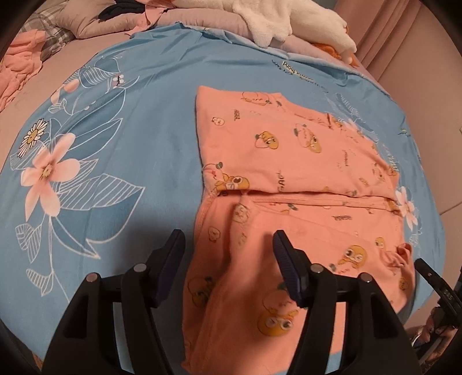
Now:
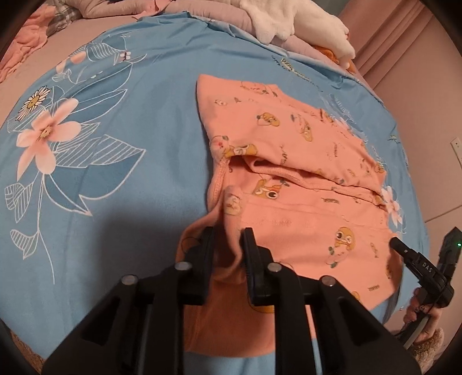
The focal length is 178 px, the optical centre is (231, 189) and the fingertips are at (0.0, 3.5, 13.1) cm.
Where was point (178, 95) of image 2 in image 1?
[175, 119]
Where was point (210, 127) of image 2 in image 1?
[208, 154]
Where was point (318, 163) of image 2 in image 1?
[328, 179]
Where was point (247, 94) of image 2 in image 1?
[249, 107]
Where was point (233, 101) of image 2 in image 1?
[232, 120]
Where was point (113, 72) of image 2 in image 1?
[106, 101]
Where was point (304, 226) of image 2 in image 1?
[313, 251]
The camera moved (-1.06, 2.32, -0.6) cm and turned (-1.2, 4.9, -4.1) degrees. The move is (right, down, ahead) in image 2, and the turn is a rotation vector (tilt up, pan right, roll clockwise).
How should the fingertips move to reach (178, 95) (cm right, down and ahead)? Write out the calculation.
In image 1: (175, 119)
Lens distortion: too large to triangulate
Depth ≈ 17.7 cm
Right of the camera ≈ -6.0 cm
Down from the camera ≈ -10.7 cm
From the fingertips = (right, down, depth) - fingertips = (-6.0, -10.7, 17.7) - (0.0, 3.5, 13.1) = (-6.0, -14.2, 4.6) cm
Would the fingertips close on that exact spot? no
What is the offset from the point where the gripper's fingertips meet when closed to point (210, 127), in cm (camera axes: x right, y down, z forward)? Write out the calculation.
In image 1: (208, 154)
Lens distortion: too large to triangulate
Depth ≈ 15.7 cm
Right of the camera ≈ -2.0 cm
Down from the camera ≈ -5.7 cm
From the fingertips = (right, down, depth) - fingertips = (-2.0, -5.7, 15.7) - (0.0, 3.5, 13.1) = (-2.0, -9.2, 2.6) cm
Would the fingertips close on that exact spot? no
